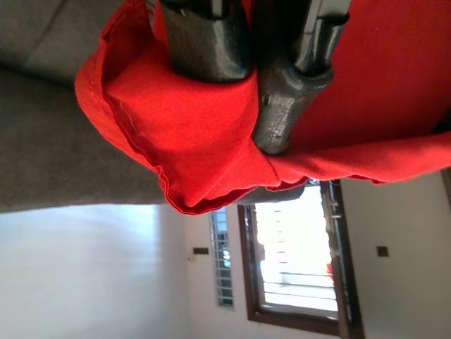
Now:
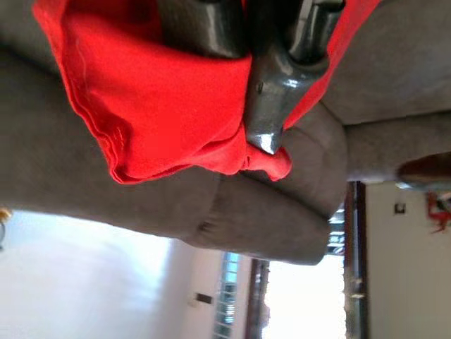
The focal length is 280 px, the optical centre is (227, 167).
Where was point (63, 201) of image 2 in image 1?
[72, 193]
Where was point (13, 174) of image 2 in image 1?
[22, 179]
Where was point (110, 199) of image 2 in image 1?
[112, 181]
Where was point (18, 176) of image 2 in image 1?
[27, 179]
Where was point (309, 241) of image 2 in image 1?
hidden
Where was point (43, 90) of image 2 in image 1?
[25, 93]
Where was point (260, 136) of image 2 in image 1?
moved
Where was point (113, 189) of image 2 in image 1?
[113, 172]
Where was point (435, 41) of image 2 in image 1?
out of view
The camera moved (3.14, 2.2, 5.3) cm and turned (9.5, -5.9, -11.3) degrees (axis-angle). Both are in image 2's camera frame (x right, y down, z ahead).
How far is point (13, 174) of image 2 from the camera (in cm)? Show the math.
Same point in image 1: (22, 179)
Lens distortion: small
With the camera's turn undone = (22, 179) rotated by (-9.5, 5.9, 11.3) degrees = (59, 188)
Shift in x = 59 - 13 = 46 px
Pixels from centre = 59 - 227 = -168 px
Depth = (focal length * move right - pixels from centre * move ahead) / shift = (280 * 3.14 - (-168) * 5.3) / 46 = (879.2 - (-890.4)) / 46 = 1769.6 / 46 = 38.5 cm
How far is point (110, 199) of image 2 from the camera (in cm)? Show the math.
Same point in image 1: (112, 181)
Lens distortion: small
With the camera's turn undone = (112, 181) rotated by (-9.5, 5.9, 11.3) degrees = (138, 207)
Shift in x = 138 - 110 = 28 px
Pixels from centre = 138 - 227 = -89 px
Depth = (focal length * move right - pixels from centre * move ahead) / shift = (280 * 3.14 - (-89) * 5.3) / 28 = (879.2 - (-471.7)) / 28 = 1350.9 / 28 = 48.2 cm
